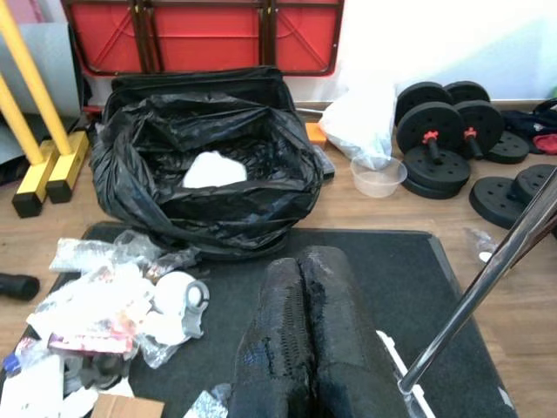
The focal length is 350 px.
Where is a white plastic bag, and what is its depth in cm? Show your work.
Position in the image: (359, 121)
Endpoints: (320, 120), (392, 127)
Span in pixels = √((392 − 320)² + (127 − 120)²) = 72 px
Actual span ≈ 23.5 cm
Depth = focal length × actual span / span in pixels = 350 × 23.5 / 72 = 114.2 cm
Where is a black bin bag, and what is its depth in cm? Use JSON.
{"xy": [148, 145], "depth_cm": 85.7}
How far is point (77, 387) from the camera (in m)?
0.60
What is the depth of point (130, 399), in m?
0.56
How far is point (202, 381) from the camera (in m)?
0.63
